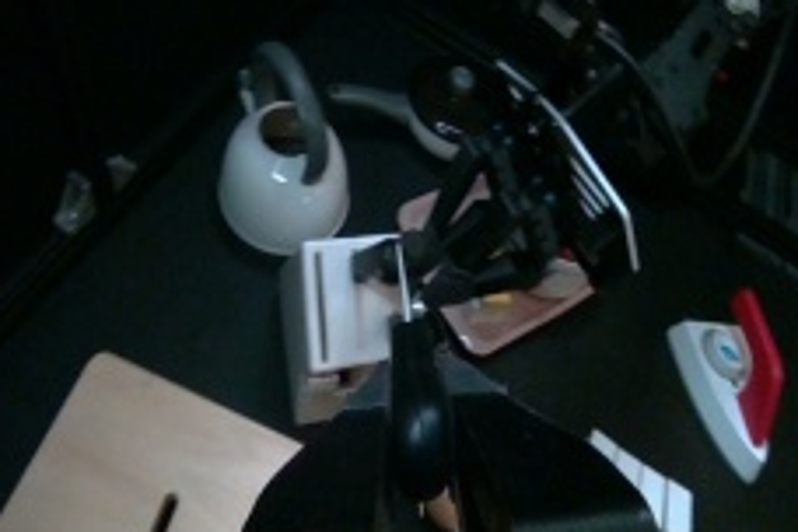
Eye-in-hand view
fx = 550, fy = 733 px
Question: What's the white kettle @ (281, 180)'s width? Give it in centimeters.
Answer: about 10.1 cm

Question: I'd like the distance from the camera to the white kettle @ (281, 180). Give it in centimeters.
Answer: about 48.0 cm

